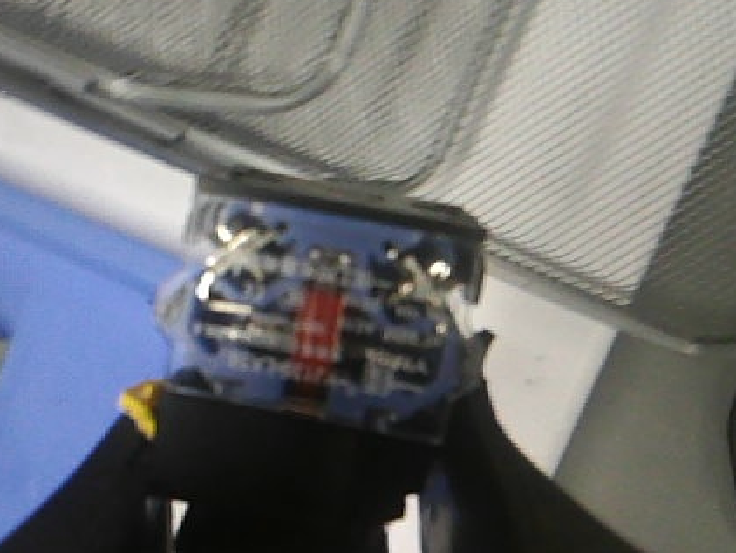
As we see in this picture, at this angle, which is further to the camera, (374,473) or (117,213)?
(117,213)

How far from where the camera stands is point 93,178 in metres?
0.419

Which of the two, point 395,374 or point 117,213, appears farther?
point 117,213

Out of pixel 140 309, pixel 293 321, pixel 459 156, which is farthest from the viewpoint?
pixel 140 309

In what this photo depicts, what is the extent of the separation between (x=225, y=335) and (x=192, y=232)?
0.54 inches

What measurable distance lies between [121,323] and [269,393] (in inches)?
12.74

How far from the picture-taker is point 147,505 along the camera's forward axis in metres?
0.103

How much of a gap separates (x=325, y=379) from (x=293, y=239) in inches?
0.68

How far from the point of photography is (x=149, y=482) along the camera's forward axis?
0.342 feet

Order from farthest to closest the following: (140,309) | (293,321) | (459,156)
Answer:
(140,309), (459,156), (293,321)

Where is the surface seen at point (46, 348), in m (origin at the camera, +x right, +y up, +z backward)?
(-0.160, -0.036, -0.414)

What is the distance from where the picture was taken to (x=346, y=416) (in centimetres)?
10.3

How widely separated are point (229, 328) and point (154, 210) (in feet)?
1.061

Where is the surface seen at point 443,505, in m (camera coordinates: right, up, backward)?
(0.009, -0.029, -0.109)

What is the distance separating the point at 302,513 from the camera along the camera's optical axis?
0.339ft

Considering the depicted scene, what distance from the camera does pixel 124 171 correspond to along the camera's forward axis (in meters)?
0.416

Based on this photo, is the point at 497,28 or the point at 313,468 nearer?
the point at 313,468

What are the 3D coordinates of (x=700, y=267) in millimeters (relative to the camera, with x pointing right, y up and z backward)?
(94, 3, -254)

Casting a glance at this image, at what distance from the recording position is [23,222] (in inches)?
15.87

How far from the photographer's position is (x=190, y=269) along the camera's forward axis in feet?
0.343

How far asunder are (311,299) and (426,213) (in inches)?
0.69

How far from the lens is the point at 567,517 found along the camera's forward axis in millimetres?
87

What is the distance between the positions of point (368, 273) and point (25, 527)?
0.047 m
